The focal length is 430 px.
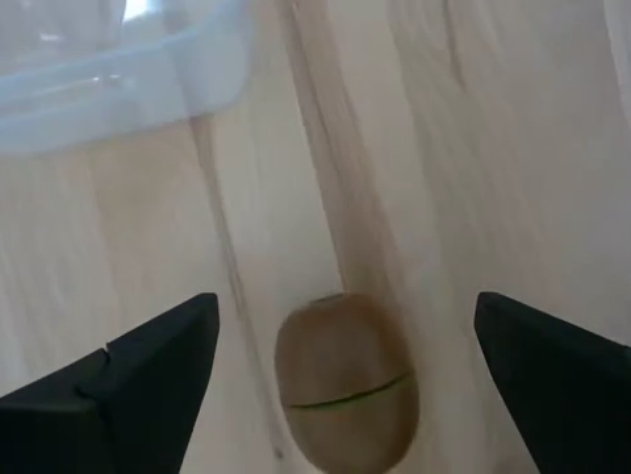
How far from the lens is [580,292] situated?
0.619ft

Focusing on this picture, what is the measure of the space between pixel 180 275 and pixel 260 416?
7.0 centimetres

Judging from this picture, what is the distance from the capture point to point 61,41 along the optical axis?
177 mm

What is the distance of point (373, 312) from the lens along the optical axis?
0.520 feet

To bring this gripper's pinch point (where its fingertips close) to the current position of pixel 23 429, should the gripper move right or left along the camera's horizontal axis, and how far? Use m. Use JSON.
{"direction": "left", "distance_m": 0.040}

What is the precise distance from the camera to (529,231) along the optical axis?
187 millimetres

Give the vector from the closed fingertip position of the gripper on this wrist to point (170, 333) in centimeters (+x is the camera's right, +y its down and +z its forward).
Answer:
(-3.7, -0.2, -3.0)

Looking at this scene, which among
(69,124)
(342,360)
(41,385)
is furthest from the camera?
(69,124)

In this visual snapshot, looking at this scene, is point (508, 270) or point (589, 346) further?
point (508, 270)

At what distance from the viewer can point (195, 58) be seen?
18.0cm

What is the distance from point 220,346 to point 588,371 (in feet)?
0.472

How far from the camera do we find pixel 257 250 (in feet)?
0.597

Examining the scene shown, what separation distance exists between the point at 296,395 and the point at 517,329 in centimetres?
8.6

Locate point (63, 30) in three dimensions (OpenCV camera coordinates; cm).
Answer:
(-10.6, -8.7, 17.7)

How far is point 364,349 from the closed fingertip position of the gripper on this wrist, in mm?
44

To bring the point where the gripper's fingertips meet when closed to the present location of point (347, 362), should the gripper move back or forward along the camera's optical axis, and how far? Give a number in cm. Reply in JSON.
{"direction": "forward", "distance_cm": 3.8}

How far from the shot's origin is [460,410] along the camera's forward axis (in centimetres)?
18.7

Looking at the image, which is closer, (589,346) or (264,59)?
(589,346)

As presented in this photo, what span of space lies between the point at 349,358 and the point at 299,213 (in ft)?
0.215

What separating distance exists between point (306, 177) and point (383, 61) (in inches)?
2.34

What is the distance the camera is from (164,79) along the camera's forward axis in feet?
0.588

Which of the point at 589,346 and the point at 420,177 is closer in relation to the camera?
the point at 589,346

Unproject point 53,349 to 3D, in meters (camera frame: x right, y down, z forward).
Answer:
(-0.112, 0.048, 0.179)

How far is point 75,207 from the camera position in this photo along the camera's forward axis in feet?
0.587

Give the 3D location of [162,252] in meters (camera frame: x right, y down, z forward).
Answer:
(-0.065, 0.006, 0.181)

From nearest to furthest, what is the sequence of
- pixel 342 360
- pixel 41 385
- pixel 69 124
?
pixel 41 385
pixel 342 360
pixel 69 124

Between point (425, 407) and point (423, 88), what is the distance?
0.139m
